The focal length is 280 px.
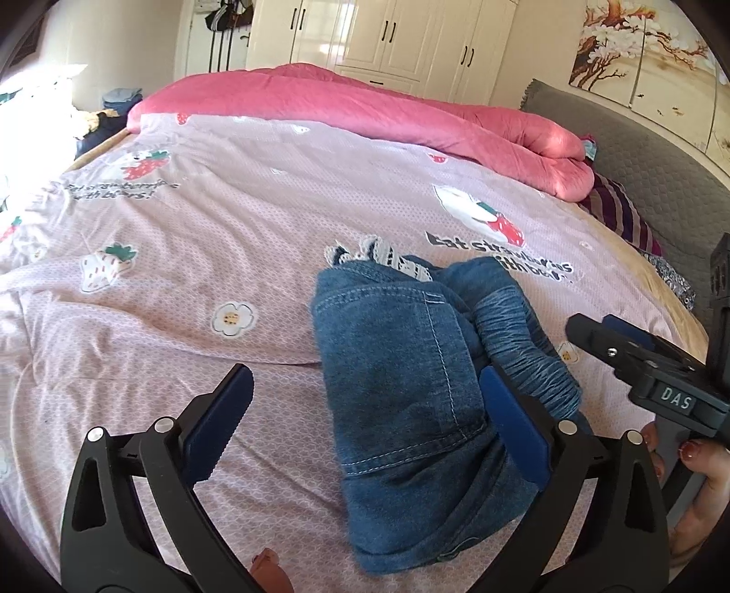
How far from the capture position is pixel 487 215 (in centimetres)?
40.2

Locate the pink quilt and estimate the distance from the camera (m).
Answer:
[365,104], 0.554 m

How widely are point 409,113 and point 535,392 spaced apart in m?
0.655

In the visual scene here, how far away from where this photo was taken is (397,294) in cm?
15.7

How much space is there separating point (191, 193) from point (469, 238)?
0.357 m

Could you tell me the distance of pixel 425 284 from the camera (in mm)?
170

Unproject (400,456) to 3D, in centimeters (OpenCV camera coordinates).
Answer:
(1.5, 6.6, 9.8)

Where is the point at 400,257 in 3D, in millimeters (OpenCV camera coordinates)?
(27, -24, 203)

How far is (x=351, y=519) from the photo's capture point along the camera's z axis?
0.314 ft

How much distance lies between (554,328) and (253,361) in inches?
11.33

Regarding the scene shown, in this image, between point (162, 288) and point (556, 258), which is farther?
point (556, 258)

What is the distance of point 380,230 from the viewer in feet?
1.004

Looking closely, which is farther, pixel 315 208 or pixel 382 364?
pixel 315 208

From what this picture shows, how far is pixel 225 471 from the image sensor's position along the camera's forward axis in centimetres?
11.2

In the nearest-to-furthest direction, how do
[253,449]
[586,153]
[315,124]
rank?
1. [253,449]
2. [315,124]
3. [586,153]

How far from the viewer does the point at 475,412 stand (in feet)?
0.367

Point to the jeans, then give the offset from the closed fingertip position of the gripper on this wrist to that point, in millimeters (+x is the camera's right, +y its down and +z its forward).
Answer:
(410,393), offset (21, 11, -11)

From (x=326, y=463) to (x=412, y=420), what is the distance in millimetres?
61

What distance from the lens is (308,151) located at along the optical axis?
43.1 cm
